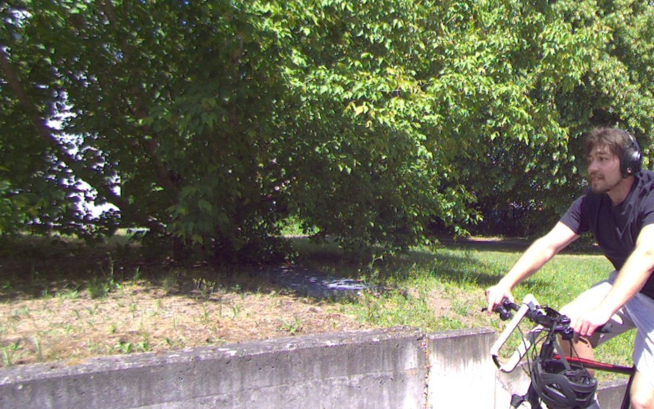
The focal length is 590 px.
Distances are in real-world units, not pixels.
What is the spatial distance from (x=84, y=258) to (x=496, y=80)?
15.6 ft

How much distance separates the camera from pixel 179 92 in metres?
5.02

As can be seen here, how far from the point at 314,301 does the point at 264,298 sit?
0.37 meters

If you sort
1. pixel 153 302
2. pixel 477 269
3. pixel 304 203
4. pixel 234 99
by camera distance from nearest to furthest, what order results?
1. pixel 153 302
2. pixel 234 99
3. pixel 304 203
4. pixel 477 269

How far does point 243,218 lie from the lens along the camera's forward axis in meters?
7.01

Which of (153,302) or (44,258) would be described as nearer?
(153,302)

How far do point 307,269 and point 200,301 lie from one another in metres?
2.01

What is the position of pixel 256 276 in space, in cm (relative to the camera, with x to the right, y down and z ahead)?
(-65, 66, 575)

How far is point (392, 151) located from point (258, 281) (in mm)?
2074

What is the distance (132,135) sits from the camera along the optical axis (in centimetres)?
640

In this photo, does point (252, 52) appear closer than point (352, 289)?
No

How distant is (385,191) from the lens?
305 inches

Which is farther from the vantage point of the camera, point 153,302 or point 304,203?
point 304,203

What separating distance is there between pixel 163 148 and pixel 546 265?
11.2 ft

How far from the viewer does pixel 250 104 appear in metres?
5.05

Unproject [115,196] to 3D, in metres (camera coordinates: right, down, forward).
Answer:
(-2.25, -0.08, 6.78)

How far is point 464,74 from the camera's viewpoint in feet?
18.7

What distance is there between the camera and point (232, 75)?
17.7 feet

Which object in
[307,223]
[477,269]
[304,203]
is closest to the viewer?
[304,203]

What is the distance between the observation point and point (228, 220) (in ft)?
21.5

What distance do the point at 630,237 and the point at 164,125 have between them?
358 centimetres

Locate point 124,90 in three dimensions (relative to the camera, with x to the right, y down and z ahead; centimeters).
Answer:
(-171, -93, 544)

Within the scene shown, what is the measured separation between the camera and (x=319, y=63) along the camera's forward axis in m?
5.38
